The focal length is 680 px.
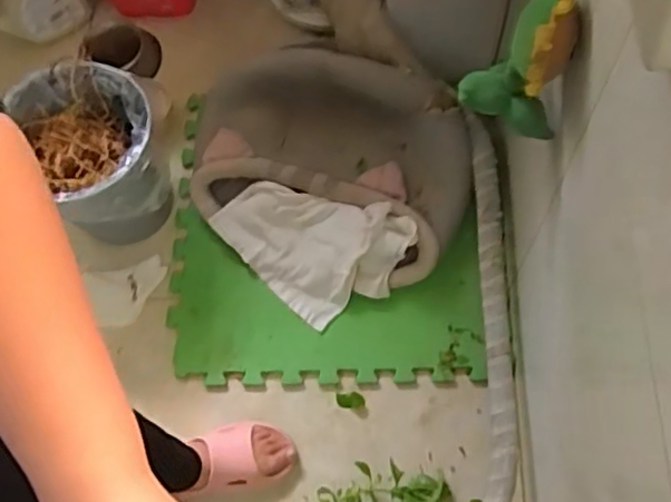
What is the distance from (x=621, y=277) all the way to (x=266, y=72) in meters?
0.721

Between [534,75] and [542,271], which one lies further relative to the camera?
[542,271]

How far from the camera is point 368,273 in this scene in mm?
1170

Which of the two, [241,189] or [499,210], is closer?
[499,210]

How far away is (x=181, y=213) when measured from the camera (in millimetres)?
1280

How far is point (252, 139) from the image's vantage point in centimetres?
131.7

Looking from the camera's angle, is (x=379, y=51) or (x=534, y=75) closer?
(x=534, y=75)

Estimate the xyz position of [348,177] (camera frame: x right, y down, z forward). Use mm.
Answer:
(24, -135, 1258)

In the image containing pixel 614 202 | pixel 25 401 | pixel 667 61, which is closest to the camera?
pixel 25 401

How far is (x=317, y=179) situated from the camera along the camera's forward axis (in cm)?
123.9

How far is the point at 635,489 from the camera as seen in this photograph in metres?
1.027

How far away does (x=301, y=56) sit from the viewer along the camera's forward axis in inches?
48.22

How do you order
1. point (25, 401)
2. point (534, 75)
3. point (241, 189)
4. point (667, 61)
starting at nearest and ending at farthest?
point (25, 401), point (667, 61), point (534, 75), point (241, 189)

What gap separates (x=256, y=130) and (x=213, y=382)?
47.9 cm

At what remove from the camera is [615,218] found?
3.657 ft

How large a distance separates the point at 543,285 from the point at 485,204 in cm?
17.3

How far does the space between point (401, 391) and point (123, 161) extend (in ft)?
1.911

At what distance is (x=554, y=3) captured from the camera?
0.715 meters

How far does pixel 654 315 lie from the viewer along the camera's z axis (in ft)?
3.591

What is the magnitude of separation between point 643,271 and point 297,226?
0.599 m

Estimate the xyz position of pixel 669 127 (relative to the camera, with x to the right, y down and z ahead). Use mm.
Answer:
(517, -191, 1037)

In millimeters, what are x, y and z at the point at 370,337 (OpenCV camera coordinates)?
(62, 153, 1186)

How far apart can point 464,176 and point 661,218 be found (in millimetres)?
333
